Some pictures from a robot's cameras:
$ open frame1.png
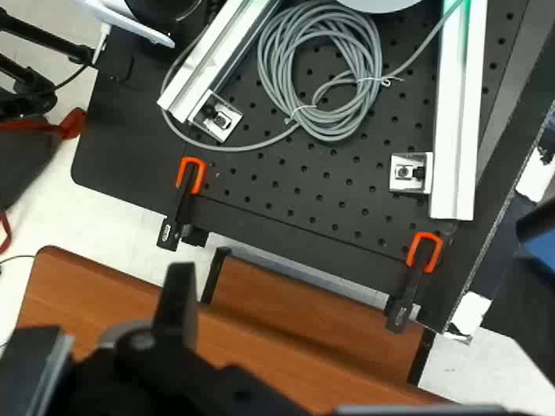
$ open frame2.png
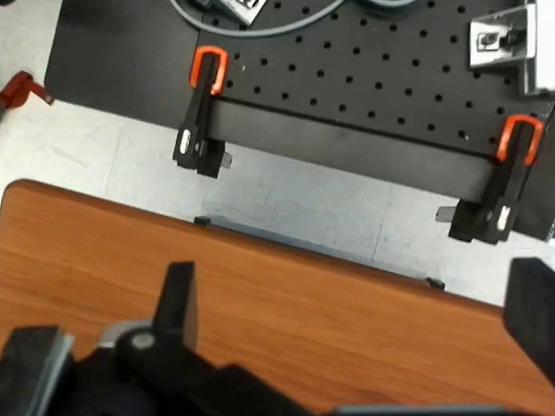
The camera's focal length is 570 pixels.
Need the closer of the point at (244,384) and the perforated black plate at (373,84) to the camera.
point at (244,384)

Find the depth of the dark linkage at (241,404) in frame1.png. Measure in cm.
8.7

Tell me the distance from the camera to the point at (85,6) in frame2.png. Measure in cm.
53.2

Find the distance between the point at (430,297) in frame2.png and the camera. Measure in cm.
47.2

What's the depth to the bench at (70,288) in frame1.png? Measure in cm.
67.4

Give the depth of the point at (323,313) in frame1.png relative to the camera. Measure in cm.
86.2

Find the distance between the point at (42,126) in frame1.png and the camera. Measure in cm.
146.7

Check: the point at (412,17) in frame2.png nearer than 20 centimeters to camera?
No.

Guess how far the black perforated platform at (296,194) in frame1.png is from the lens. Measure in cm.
63.1

